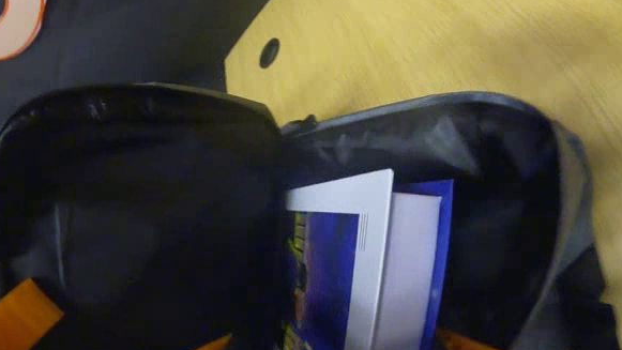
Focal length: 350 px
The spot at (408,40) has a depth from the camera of 292 millimeters.
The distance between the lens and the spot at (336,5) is 387 millimeters.
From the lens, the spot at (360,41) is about 347 millimeters away.
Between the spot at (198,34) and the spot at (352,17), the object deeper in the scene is the spot at (198,34).
